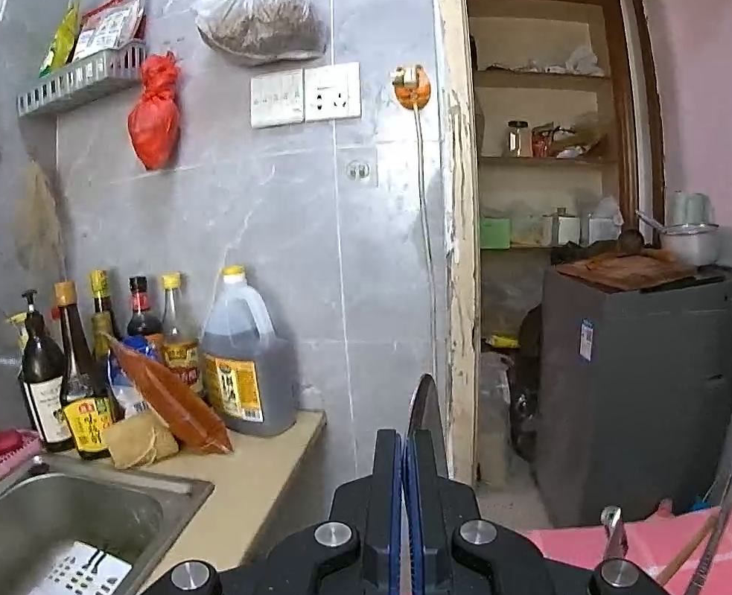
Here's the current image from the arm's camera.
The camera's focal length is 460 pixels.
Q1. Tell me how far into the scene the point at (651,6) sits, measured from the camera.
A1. Around 128.9 centimeters.

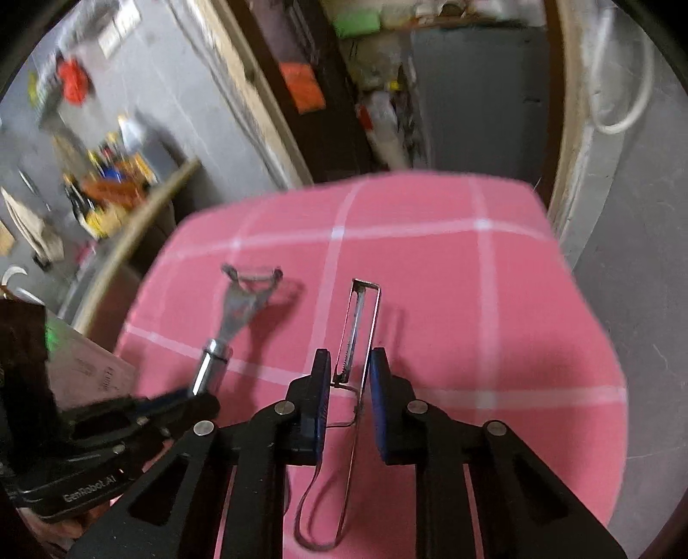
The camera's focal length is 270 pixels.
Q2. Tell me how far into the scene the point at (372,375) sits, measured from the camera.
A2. Around 10.0 centimeters.

